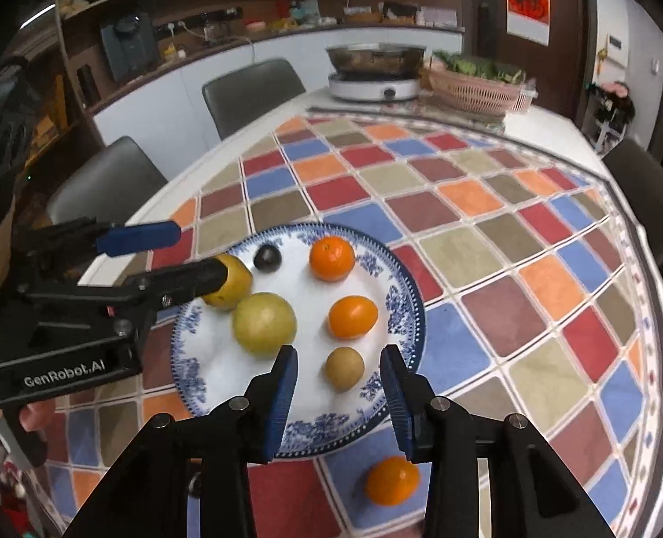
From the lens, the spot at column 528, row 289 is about 20.8 cm away.
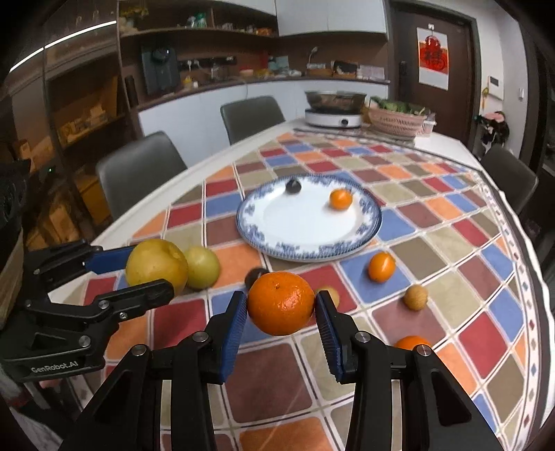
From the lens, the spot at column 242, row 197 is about 38.3 cm away.
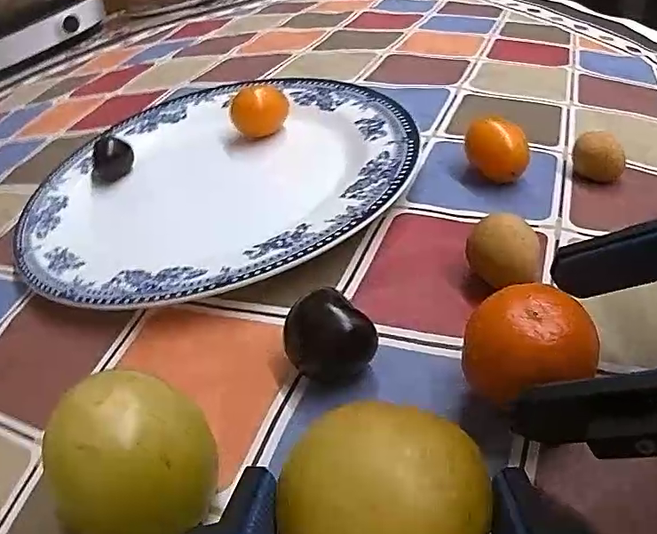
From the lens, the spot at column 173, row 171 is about 29.5 cm away.
